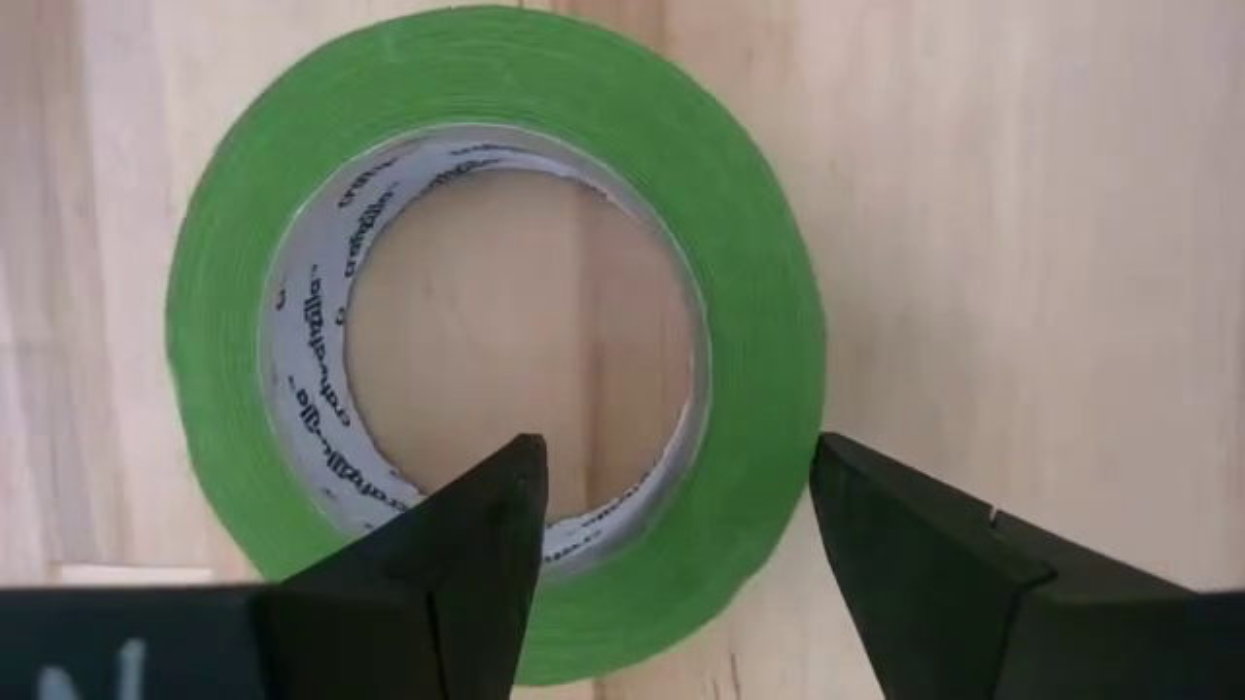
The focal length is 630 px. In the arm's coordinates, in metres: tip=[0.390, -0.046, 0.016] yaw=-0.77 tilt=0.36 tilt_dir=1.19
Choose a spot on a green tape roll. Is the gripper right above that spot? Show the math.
Green tape roll: pixel (487, 319)
Going straight down, the gripper lands at: (686, 466)
Gap right in the image ≈ -0.041 m
Gap up in the image ≈ 0.026 m
Image right, in the arm's axes = (cos(yaw), sin(yaw)) = (cos(-0.77), sin(-0.77)) = (0.718, -0.696)
Image up, in the arm's axes = (-sin(yaw), cos(yaw)) = (0.696, 0.718)
Move = gap right × image right + gap up × image up = -0.041 × (0.718, -0.696) + 0.026 × (0.696, 0.718) = (-0.011, 0.047) m
New position = tip + move = (0.390, -0.046) + (-0.011, 0.047) = (0.379, 0.001) m
Distance to move = √((-0.011)² + 0.047²) = 0.048 m
Lined up (within 0.02 m)? 0.048 ≥ 0.02, so no
